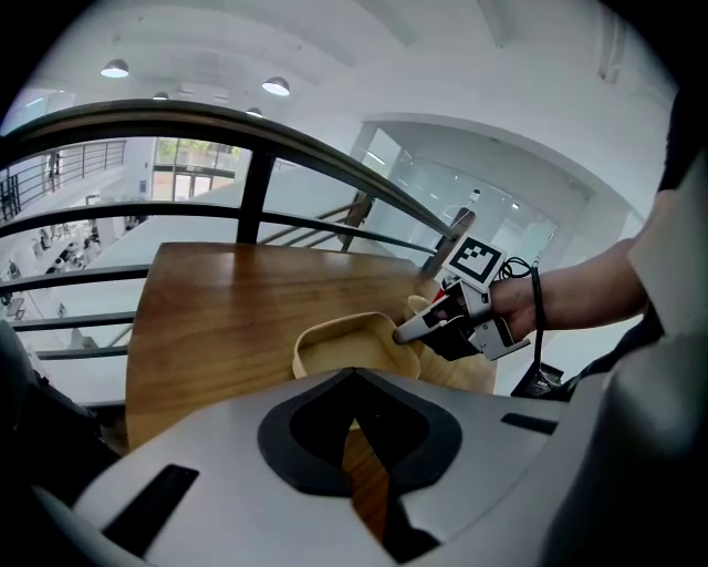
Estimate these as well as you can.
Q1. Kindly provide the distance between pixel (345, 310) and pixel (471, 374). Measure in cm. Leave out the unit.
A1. 33.2

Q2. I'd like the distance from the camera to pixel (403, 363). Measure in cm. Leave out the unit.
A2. 24.4

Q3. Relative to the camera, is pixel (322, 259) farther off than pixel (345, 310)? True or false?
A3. true

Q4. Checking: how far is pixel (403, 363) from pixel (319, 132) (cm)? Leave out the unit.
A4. 449.2

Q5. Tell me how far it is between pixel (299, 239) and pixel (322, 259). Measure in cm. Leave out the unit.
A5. 185.6

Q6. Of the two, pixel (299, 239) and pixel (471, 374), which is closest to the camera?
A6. pixel (471, 374)

